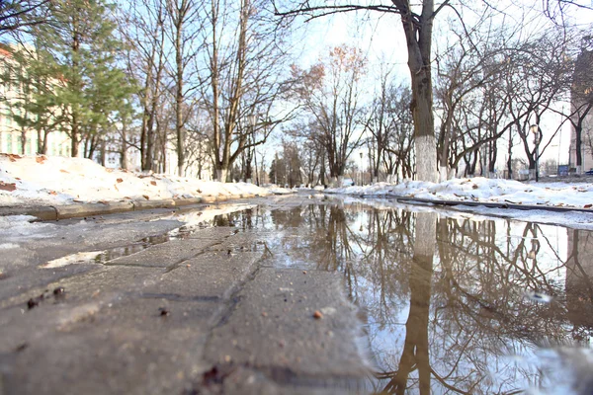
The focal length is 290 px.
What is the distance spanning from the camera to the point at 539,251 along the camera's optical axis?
117 inches

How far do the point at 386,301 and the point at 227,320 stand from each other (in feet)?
3.13

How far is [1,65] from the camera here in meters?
7.50

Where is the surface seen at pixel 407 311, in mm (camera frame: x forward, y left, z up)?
(1626, -622, -638)

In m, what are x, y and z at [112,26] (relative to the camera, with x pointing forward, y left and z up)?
(10.55, 6.69, 6.23)

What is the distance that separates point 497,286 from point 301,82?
620 inches

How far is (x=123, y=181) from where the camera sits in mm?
7871

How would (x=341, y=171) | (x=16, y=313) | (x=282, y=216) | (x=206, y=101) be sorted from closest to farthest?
(x=16, y=313)
(x=282, y=216)
(x=206, y=101)
(x=341, y=171)

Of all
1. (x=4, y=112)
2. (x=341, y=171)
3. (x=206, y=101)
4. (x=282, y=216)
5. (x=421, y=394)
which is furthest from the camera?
(x=341, y=171)

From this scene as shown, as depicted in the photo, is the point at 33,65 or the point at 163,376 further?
the point at 33,65

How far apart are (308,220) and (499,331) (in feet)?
13.9

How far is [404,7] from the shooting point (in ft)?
30.4

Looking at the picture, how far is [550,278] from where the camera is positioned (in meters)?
2.19

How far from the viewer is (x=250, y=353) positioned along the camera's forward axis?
1.08m

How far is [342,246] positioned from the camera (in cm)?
329

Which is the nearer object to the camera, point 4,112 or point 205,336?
point 205,336

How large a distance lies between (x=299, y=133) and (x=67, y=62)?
22540 mm

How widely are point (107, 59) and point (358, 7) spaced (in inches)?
361

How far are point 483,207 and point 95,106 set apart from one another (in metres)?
13.0

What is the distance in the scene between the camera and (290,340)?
1184mm

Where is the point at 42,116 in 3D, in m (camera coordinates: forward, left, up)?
(10.45, 9.11, 2.93)

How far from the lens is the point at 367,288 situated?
1.95 meters

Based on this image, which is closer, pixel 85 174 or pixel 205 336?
pixel 205 336
